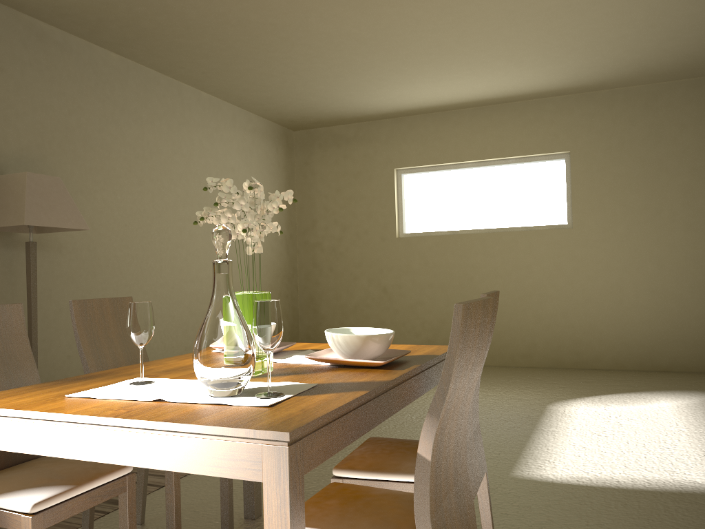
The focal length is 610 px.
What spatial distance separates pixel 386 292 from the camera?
748 cm

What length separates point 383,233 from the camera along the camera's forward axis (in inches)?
295

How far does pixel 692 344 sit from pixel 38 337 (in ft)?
19.7

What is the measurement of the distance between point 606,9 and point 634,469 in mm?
3245

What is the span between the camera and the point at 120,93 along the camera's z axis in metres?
5.14

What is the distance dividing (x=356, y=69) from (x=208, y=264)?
241cm

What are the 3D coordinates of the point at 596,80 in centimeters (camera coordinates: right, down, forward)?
(248, -187, 622)

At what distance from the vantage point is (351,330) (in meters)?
2.14

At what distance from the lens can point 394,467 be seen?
1921 millimetres

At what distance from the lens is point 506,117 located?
273 inches

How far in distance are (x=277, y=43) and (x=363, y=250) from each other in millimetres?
3184

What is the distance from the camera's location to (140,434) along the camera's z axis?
1.30m

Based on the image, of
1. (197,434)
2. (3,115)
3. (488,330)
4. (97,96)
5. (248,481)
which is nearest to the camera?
(197,434)

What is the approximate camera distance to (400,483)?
189 centimetres

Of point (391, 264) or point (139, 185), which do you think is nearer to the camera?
point (139, 185)

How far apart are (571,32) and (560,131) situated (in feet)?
6.27

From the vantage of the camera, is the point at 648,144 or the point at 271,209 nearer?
the point at 271,209

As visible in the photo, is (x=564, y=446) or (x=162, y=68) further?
(x=162, y=68)

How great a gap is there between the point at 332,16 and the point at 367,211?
10.9 feet

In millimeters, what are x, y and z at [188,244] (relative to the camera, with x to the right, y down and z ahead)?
(-1584, -197, 5913)

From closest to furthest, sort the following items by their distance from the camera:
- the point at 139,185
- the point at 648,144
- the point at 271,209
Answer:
the point at 271,209
the point at 139,185
the point at 648,144

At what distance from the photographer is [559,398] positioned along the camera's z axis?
203 inches

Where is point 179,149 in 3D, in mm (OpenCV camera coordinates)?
(-1653, -1094, 5828)
